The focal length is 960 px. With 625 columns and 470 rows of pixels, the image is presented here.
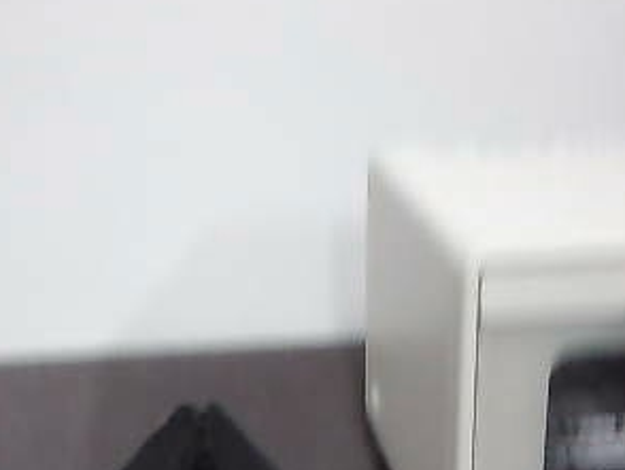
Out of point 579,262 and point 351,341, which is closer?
point 579,262

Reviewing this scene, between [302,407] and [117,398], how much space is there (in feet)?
0.46

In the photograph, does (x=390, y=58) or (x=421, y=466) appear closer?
(x=421, y=466)

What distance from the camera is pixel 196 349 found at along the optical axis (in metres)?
0.80

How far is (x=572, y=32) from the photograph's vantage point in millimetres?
777

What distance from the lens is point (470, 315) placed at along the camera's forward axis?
427mm

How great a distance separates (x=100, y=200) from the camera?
75.6cm

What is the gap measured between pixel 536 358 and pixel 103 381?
405 mm

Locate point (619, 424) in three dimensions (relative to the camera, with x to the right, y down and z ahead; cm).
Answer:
(13.9, 8.7, 46.2)

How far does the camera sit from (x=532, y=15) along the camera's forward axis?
76.8 cm

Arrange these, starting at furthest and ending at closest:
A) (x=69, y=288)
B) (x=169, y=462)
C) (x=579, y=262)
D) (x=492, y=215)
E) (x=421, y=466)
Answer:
1. (x=69, y=288)
2. (x=421, y=466)
3. (x=492, y=215)
4. (x=579, y=262)
5. (x=169, y=462)

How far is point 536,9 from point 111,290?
1.307ft

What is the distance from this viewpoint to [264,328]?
809 millimetres

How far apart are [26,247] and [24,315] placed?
0.06 metres

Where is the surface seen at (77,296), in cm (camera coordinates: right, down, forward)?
(-19.2, 5.1, 77.6)

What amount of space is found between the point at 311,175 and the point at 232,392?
18.4 centimetres

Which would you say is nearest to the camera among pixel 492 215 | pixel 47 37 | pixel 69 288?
pixel 492 215

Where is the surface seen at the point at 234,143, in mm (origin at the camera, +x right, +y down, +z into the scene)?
(-61, -72, 760)

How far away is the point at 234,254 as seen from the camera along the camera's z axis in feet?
2.58

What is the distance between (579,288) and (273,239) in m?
0.38

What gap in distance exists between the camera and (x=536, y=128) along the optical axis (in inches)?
31.27

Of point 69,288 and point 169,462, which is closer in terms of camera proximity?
point 169,462

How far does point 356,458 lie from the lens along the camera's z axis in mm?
645
